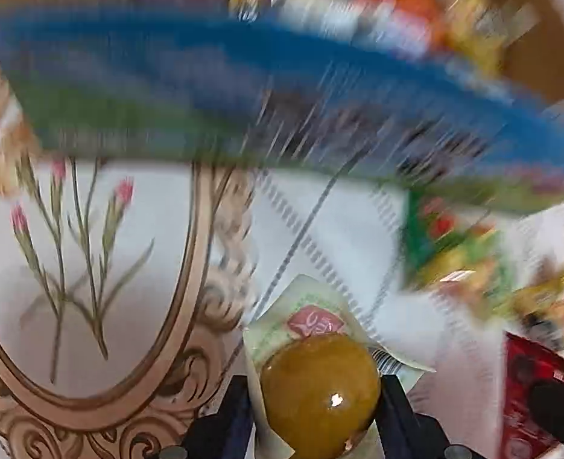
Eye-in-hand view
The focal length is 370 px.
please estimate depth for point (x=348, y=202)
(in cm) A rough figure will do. Estimated at 23cm.
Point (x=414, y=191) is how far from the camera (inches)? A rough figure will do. Roughly 10in from the viewpoint.
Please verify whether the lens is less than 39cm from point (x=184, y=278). yes
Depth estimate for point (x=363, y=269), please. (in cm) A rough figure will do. I'd estimate 22cm.
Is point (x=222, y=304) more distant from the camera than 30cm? no
